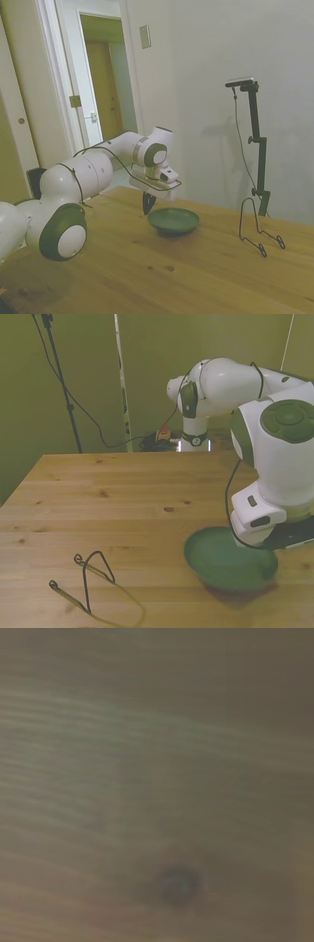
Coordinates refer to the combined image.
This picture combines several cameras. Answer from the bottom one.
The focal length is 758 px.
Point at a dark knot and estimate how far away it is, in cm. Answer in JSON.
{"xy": [177, 884], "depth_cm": 18.9}
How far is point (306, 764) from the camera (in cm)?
17.8
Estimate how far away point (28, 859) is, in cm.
20.1
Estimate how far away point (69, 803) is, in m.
0.196
